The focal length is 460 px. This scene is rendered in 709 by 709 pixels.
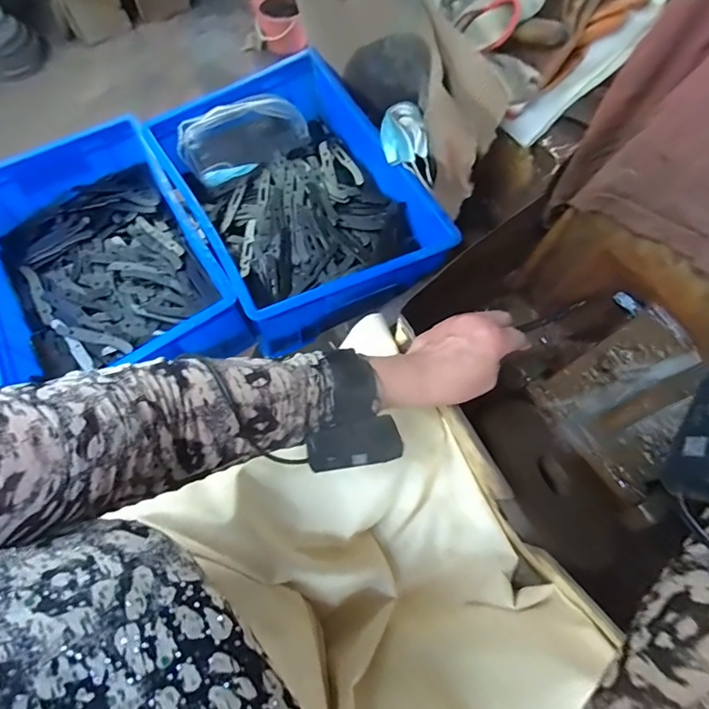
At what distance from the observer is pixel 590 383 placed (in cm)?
54.6

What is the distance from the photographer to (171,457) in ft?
0.97

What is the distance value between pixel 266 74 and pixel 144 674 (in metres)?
0.77

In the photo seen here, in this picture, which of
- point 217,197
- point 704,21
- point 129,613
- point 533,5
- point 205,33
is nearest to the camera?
point 129,613

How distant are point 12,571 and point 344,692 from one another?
31.8 cm

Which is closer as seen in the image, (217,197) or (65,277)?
(65,277)

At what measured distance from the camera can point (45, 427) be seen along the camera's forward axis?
0.23m

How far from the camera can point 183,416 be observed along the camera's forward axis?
0.983 ft

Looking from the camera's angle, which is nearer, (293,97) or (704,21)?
(704,21)

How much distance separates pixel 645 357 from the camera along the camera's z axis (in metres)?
0.48

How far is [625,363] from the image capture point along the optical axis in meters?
0.49

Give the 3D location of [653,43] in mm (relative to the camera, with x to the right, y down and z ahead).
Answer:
(264, -276, 401)

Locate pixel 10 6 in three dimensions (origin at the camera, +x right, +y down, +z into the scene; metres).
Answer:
(-1.291, -1.304, 1.626)

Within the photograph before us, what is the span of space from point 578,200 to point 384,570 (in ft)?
1.39

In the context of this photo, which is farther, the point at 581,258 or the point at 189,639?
the point at 581,258

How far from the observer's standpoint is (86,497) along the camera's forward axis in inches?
9.64

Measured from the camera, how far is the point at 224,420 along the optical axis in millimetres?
314

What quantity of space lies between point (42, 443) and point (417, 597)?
0.42 m

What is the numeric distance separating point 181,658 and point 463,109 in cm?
52.2

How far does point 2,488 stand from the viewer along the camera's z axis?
0.663 ft

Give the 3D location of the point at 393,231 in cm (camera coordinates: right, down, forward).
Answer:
(5.7, -18.5, 67.5)

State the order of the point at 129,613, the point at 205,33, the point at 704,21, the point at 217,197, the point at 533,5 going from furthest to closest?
the point at 205,33 → the point at 217,197 → the point at 533,5 → the point at 704,21 → the point at 129,613

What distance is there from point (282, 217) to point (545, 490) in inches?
20.32
